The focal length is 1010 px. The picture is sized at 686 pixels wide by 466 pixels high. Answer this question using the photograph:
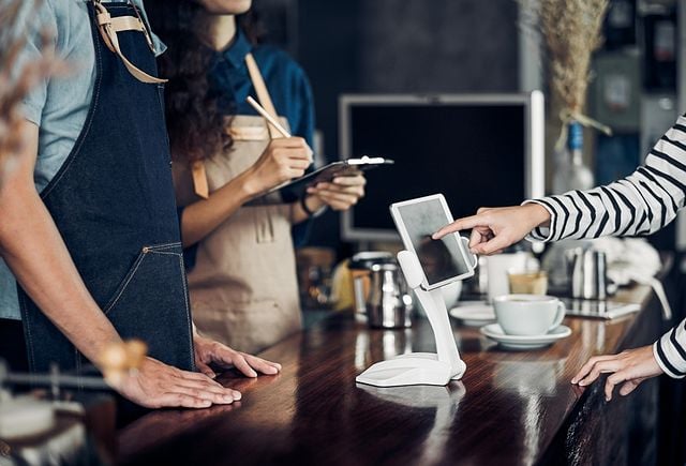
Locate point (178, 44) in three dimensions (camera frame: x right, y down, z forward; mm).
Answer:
(-389, -446, 2398)

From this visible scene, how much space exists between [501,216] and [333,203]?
75 centimetres

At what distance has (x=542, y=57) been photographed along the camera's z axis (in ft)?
12.9

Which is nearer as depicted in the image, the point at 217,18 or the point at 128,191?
the point at 128,191

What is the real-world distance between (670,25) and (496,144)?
6.17 feet

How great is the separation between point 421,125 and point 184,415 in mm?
1674

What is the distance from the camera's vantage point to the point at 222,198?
2.34 m

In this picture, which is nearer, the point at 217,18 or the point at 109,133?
the point at 109,133

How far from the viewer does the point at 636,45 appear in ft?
14.3

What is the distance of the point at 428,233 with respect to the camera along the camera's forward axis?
1.78 metres

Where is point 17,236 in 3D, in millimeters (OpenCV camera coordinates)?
(-478, 5, 1490)

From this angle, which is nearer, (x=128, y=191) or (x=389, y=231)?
(x=128, y=191)

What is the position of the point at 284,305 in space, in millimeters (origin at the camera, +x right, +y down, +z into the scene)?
(-150, 187, 2600)

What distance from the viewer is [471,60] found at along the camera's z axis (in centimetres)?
493

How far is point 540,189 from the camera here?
2875 millimetres

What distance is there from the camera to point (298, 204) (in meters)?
2.65

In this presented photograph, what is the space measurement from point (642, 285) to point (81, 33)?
76.6 inches

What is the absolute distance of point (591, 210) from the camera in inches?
77.8

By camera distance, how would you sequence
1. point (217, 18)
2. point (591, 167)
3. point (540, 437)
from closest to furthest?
point (540, 437)
point (217, 18)
point (591, 167)

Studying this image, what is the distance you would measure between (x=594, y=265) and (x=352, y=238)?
2.74 ft

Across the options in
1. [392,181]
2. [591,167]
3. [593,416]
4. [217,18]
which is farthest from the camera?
[591,167]

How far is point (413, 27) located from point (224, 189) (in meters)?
2.90

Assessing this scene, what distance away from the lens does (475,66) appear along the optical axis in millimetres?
4922
